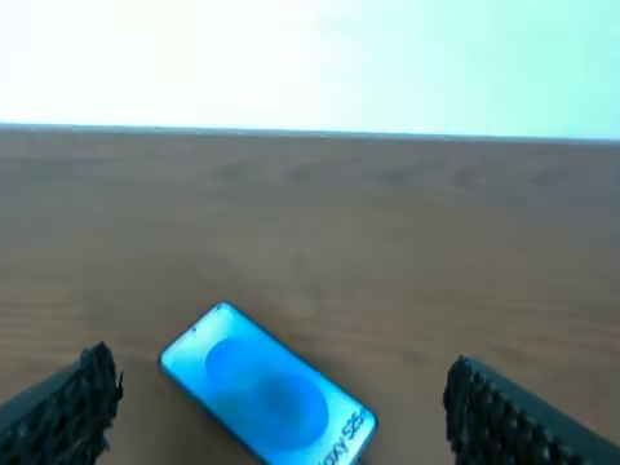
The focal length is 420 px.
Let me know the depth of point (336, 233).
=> Around 17.5 in.
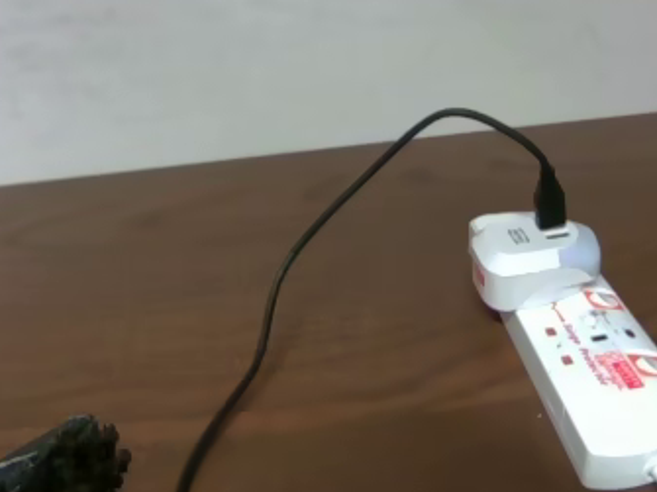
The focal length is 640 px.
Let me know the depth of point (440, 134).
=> Around 24.4 in.
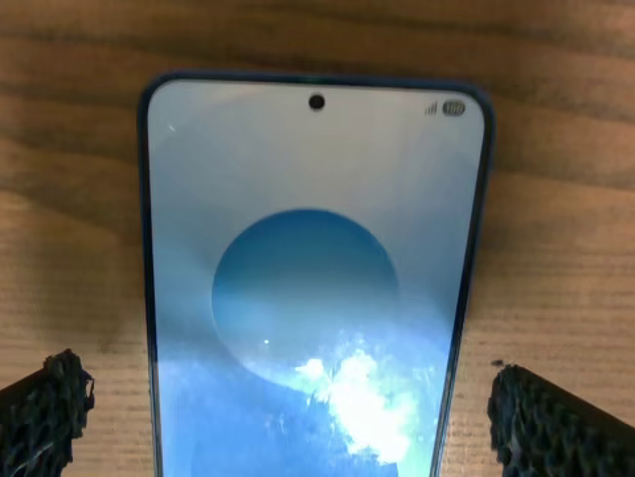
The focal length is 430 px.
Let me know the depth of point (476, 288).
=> Around 4.4 in.
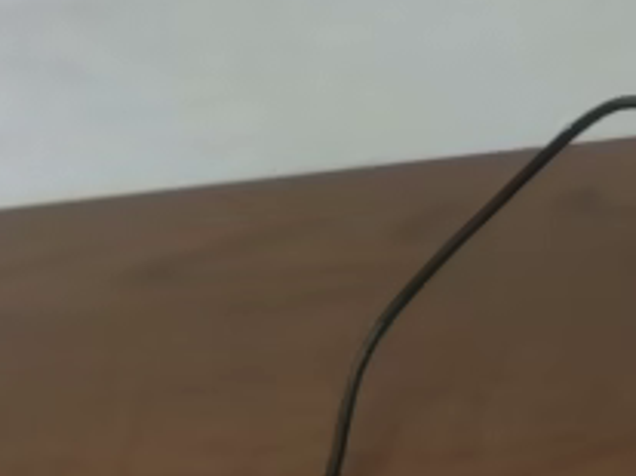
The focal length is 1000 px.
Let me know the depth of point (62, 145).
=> Around 25.0 in.
